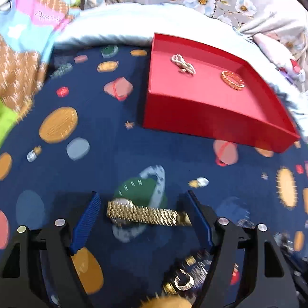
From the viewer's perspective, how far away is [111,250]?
0.097 metres

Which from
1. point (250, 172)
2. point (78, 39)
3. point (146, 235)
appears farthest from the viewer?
point (78, 39)

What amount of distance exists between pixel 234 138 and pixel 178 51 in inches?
9.33

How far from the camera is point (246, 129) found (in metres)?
0.143

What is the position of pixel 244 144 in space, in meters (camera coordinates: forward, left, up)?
(0.170, -0.123, 0.013)

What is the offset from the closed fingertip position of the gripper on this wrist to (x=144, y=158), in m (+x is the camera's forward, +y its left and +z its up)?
(0.011, -0.003, 0.031)

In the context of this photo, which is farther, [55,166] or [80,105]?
[80,105]

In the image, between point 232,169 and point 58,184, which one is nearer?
point 58,184

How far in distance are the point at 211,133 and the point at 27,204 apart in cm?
21.1

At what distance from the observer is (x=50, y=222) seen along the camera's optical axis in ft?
0.312

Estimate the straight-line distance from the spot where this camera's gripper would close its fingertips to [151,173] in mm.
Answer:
20

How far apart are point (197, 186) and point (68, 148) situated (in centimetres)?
13.6

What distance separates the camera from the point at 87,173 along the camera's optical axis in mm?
125

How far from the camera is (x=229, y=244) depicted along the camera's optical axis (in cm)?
5.4

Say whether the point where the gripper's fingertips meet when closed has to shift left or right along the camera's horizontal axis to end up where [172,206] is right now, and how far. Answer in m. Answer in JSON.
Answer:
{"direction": "right", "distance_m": 0.029}

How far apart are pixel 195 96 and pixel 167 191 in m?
0.149

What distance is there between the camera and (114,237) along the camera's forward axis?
4.04 inches

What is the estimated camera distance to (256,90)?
241mm

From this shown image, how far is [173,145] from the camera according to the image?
0.153m

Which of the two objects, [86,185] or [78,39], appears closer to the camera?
[86,185]

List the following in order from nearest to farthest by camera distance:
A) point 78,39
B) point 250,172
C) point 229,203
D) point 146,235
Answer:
point 146,235 → point 229,203 → point 250,172 → point 78,39

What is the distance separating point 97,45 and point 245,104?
0.355 m

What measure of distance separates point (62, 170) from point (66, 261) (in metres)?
0.099

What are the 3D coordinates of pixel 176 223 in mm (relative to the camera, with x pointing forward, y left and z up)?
(115, -20, -59)

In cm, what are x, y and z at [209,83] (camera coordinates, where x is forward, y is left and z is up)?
(23.2, -10.3, 12.8)

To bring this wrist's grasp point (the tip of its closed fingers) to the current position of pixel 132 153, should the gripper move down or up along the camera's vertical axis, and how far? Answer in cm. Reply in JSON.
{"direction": "up", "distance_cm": 3.5}

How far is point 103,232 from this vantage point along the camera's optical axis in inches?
4.04
